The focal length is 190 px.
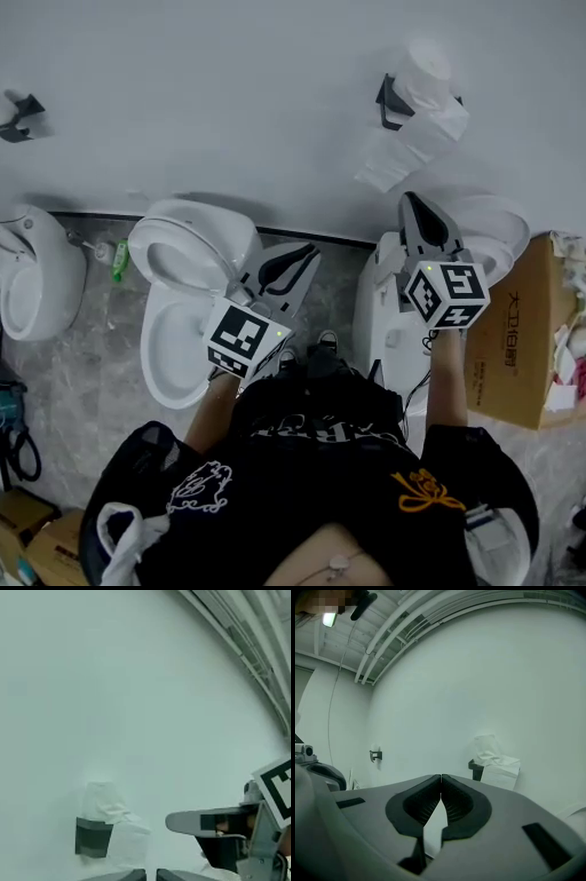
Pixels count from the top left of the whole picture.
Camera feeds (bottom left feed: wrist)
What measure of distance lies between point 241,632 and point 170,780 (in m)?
1.53

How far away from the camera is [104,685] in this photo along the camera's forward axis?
60.8 cm

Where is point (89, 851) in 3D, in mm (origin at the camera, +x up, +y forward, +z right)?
(-279, 385, -140)

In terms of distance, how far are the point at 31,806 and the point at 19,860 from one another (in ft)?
0.43

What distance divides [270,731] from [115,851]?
101.22 inches

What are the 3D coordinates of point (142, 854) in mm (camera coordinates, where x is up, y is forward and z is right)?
(-296, 403, -8)

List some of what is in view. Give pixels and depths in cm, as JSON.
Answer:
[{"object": "roll", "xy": [104, 808], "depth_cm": 41.4}]

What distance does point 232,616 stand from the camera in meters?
1.35

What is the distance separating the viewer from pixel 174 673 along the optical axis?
0.91 meters

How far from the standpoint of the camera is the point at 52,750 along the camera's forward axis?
44.3 cm

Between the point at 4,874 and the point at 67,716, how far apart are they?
1.382 feet

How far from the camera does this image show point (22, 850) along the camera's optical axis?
0.32 metres

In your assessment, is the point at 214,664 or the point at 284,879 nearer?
the point at 284,879

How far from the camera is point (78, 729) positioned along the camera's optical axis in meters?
0.51

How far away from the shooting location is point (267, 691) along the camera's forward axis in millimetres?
2022

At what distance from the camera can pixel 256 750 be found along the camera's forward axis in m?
1.59

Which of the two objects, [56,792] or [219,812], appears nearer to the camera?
[219,812]

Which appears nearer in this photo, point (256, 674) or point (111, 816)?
point (111, 816)
